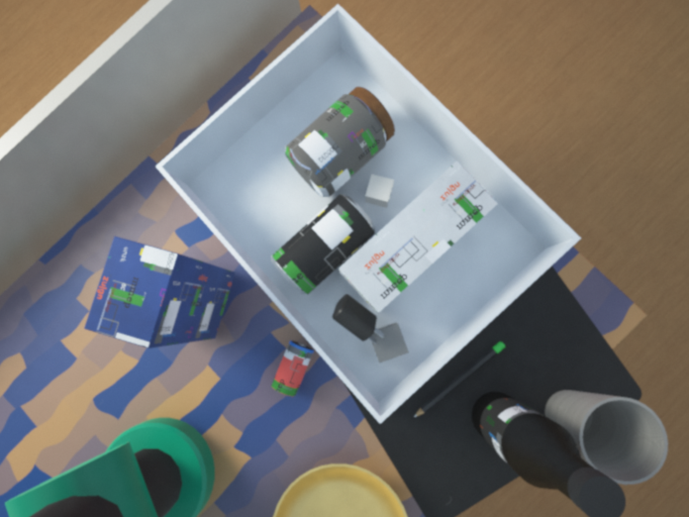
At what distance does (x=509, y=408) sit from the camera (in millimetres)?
427

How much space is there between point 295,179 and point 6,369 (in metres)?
0.475

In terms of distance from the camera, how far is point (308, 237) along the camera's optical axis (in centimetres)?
48.3

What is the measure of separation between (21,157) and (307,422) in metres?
0.475

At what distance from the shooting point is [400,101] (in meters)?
0.556

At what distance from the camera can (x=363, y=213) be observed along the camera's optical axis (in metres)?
0.484

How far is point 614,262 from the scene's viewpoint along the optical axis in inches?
50.80

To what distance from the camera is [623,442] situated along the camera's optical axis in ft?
1.445

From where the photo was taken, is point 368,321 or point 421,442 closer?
point 368,321

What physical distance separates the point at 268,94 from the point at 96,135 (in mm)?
237

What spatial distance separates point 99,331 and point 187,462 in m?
0.212

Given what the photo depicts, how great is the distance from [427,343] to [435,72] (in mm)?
1173

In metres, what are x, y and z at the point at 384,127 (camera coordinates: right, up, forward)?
(0.048, 0.157, 0.497)

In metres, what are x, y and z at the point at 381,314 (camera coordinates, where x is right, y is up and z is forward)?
(0.048, -0.072, 0.528)

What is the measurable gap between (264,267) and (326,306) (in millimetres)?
97

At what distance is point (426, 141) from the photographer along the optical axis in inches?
21.92

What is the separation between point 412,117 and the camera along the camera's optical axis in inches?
22.15

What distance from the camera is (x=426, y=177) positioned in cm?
55.0

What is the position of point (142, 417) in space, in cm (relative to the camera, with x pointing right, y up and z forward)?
(-26.7, -21.0, 53.1)
